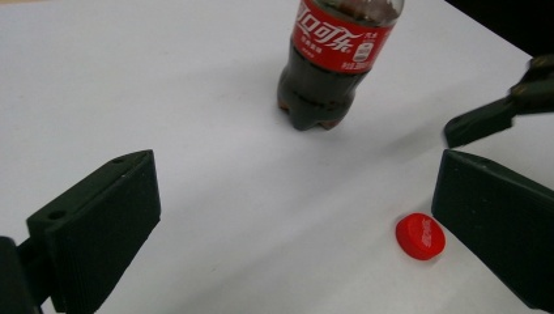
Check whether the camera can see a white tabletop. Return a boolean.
true
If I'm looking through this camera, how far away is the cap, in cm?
18.8 cm
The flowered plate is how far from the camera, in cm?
can't see any flowered plate
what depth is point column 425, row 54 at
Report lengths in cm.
35.4 cm
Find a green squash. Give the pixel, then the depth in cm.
no green squash in view
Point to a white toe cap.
white toe cap not visible
